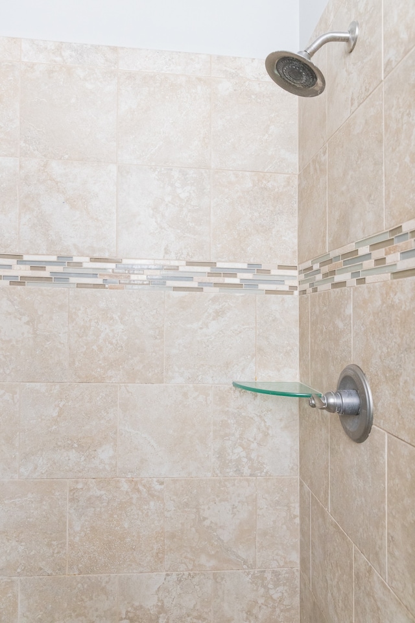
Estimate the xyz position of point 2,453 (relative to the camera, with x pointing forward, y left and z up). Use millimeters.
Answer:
(1406, 704, -490)

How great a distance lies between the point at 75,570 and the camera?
4.63 feet

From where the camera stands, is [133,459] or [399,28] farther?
[133,459]

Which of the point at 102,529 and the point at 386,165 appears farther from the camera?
the point at 102,529

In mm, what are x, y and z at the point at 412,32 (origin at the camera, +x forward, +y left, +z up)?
(780, -391, 532)

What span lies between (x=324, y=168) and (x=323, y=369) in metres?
0.62

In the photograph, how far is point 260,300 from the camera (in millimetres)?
1502

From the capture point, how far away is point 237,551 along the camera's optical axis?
146 cm

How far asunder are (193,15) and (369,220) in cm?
111

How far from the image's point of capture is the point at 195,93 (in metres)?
1.48

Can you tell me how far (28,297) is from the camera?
143 cm

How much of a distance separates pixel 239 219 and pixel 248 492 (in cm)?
99

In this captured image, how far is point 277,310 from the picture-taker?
4.94 ft

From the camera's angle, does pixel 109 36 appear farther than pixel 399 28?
Yes

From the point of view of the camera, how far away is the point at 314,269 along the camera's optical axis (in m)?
1.34

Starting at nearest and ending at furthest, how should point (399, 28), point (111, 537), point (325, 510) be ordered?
point (399, 28) < point (325, 510) < point (111, 537)

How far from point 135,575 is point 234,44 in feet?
6.34

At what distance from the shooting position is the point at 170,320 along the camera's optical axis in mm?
1465

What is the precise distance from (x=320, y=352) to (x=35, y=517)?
1117 mm

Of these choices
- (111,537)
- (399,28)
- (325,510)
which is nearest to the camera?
(399,28)

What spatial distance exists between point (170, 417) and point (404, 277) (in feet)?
3.09

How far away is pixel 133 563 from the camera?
143 centimetres

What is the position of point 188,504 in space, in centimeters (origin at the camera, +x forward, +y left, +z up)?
(145, 7, -68)
